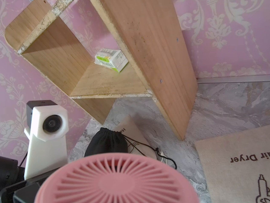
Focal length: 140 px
Query: What's the fingertip-to-target distance if the target is the black drawstring pouch at column 105, row 143 in millimeters? Format: JSON
Result: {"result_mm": 330}
